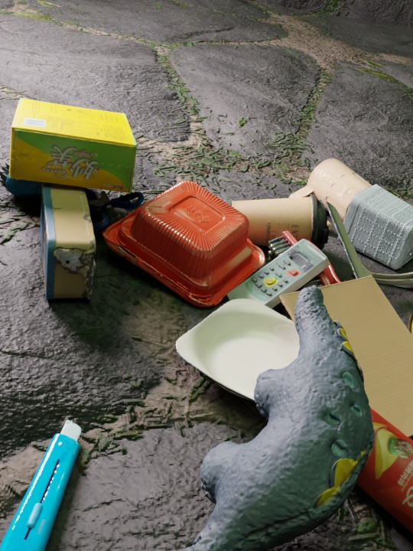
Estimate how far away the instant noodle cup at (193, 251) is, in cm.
94.8
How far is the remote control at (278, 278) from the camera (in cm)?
91.3
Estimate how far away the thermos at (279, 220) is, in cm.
105.6
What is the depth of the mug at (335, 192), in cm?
119.7
